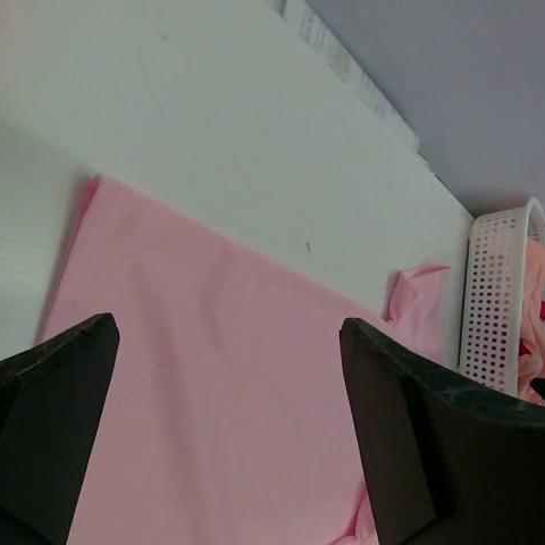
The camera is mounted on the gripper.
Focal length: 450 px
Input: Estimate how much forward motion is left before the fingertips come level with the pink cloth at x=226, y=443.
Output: Approximately 27 mm.
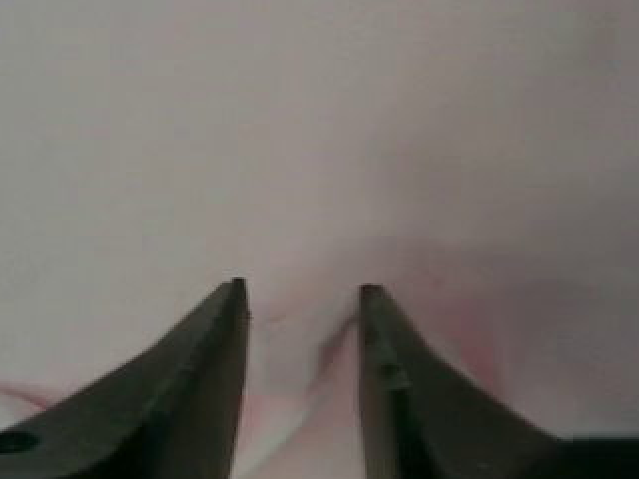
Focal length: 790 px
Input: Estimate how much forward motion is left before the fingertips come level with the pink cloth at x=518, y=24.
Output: Approximately 62 mm.
